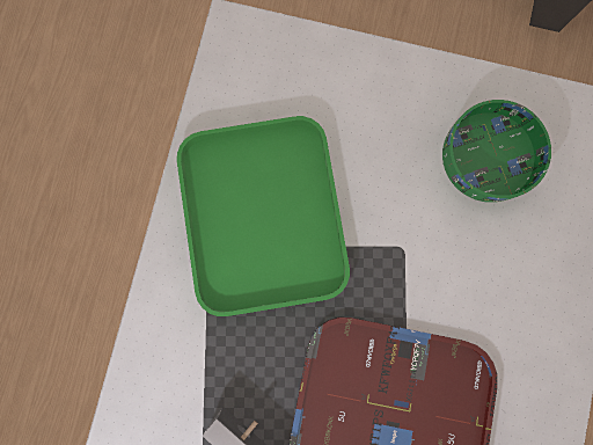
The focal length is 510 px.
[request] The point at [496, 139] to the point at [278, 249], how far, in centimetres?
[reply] 33.6
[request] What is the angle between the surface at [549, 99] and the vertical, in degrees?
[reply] 90
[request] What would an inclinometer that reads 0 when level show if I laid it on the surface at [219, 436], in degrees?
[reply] 0
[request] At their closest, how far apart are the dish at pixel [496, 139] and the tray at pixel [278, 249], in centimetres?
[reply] 15.3
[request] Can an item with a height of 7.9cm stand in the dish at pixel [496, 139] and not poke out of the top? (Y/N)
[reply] N.
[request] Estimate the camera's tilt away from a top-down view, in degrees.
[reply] 7
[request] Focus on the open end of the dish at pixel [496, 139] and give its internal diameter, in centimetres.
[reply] 12.4
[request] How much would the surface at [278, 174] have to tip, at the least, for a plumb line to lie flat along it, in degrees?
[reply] 90
